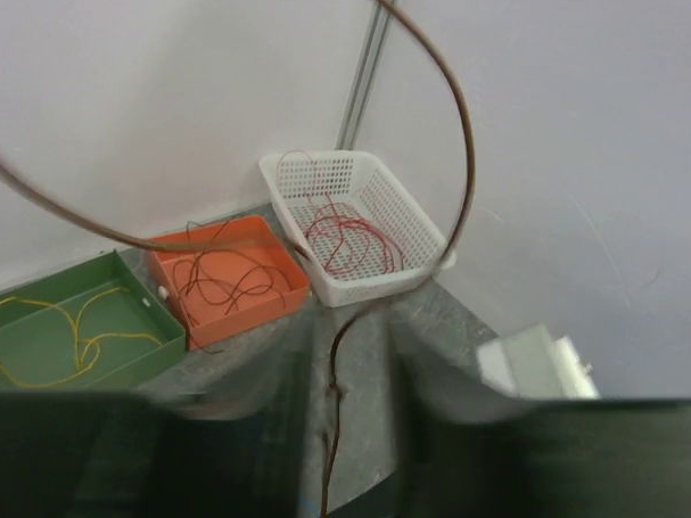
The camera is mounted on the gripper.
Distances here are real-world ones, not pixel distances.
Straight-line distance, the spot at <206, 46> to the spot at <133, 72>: 10.9 cm.
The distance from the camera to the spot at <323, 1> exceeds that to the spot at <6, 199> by 12.6 cm.
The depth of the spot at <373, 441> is 60.6 cm.
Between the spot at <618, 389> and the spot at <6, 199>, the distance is 95.3 cm.
